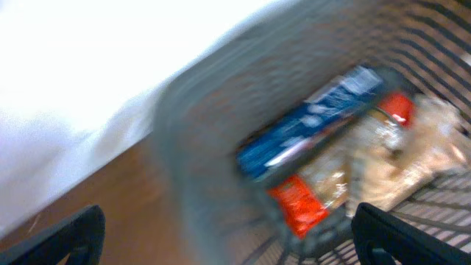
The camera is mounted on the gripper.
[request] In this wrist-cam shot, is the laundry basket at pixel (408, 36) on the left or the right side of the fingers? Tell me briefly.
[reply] That's right.
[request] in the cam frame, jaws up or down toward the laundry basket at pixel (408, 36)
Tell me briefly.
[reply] Up in the wrist-cam view.
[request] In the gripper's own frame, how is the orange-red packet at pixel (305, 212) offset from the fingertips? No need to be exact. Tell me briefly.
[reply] Move 12 cm right, 23 cm down and 23 cm forward.
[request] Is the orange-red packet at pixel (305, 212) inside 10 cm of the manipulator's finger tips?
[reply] no
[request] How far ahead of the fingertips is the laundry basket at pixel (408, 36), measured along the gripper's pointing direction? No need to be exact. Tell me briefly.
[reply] The laundry basket at pixel (408, 36) is 34 cm ahead.
